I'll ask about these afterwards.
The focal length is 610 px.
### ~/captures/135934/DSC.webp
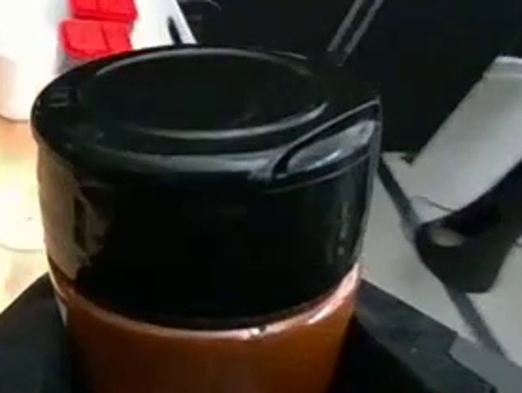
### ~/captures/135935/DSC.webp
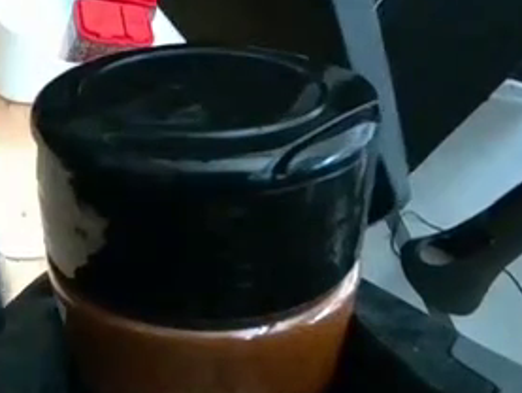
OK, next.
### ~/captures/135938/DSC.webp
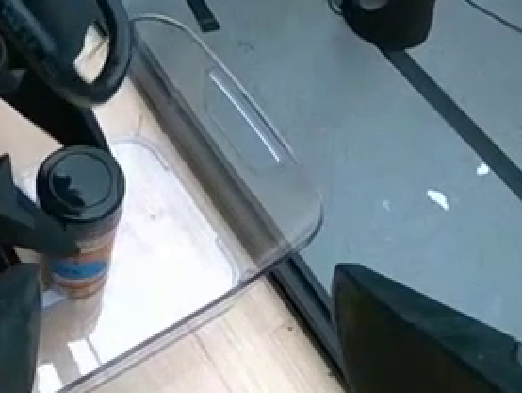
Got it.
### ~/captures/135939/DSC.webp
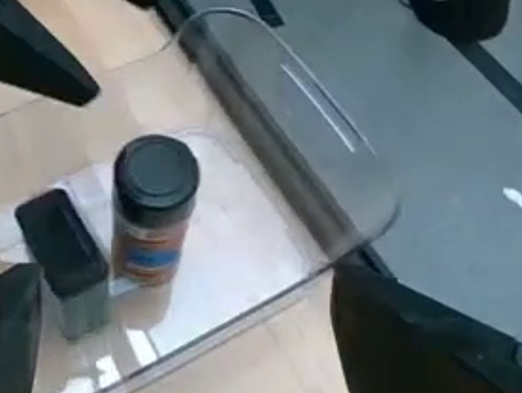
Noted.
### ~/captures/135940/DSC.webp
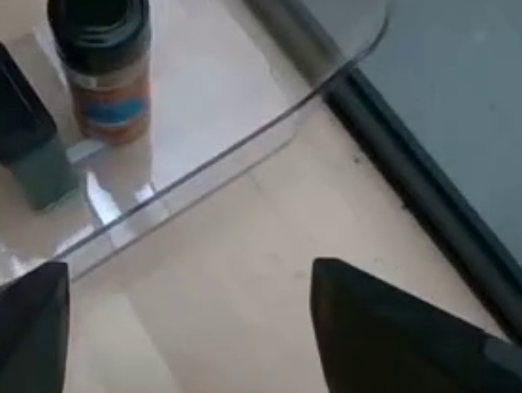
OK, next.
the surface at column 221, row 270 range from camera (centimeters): 33.5
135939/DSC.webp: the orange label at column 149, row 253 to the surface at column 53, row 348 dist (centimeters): 9.2
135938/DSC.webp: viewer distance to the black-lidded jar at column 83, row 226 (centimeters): 28.3
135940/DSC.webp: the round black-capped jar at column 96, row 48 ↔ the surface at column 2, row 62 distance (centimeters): 4.8
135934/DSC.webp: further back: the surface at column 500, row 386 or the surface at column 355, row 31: surface at column 355, row 31
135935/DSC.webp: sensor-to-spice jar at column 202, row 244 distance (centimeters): 6.7
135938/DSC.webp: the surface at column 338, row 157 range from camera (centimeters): 158.7
